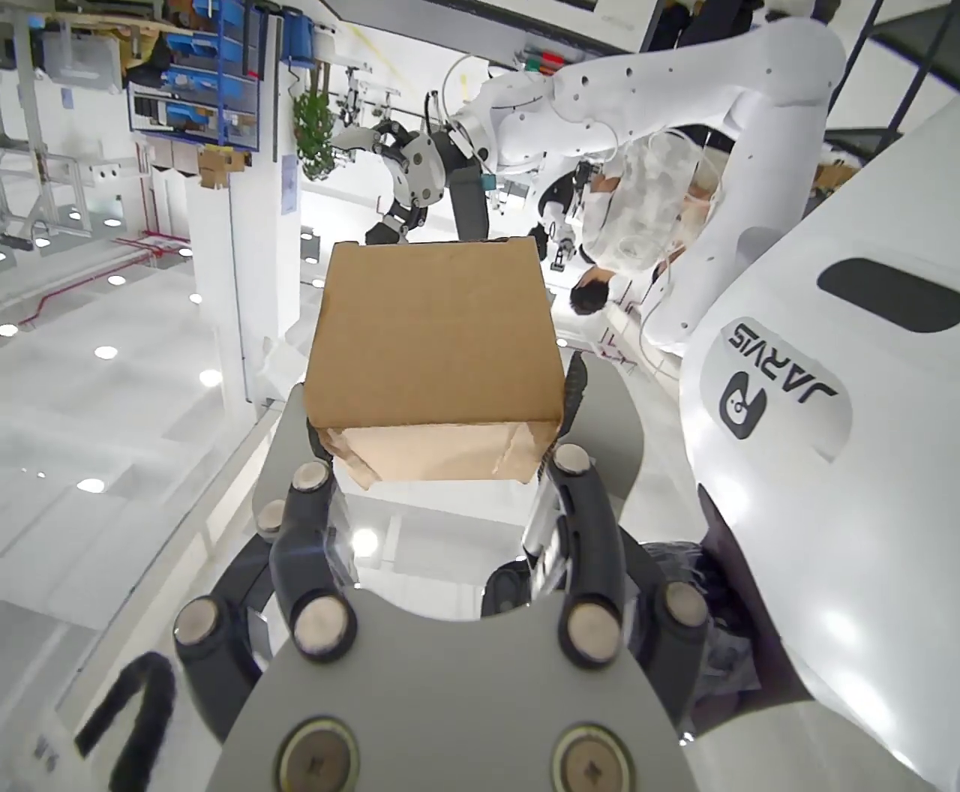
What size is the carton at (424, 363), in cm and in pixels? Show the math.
Real size ≈ 7.3 cm
Edge pixels: (307, 367), (561, 360)
Size in the image = sqrt((561 - 307)^2 + (367 - 360)^2) = 254 px
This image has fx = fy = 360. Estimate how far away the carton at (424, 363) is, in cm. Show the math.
Depth = focal length * real size / size in the image = 360 * 7.3 / 254 = 10.3 cm
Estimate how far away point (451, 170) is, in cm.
40.7
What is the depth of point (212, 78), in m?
3.473
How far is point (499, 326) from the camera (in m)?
0.110
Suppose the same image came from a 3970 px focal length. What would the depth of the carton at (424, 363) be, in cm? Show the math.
Depth = focal length * real size / size in the image = 3970 * 7.3 / 254 = 114.1 cm
